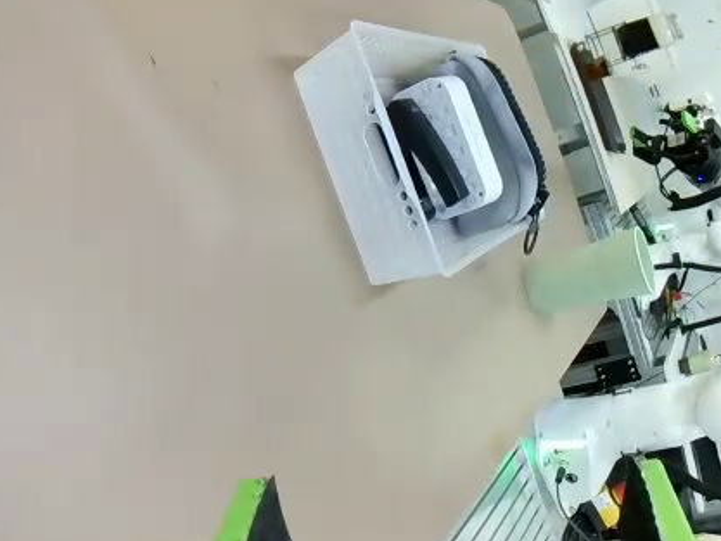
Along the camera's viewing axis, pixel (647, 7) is 190.6 centimeters out.
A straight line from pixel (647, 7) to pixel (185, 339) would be 212.2 centimeters long.
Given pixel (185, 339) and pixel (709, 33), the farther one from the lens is pixel (709, 33).
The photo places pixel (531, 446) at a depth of 99.9 centimeters.
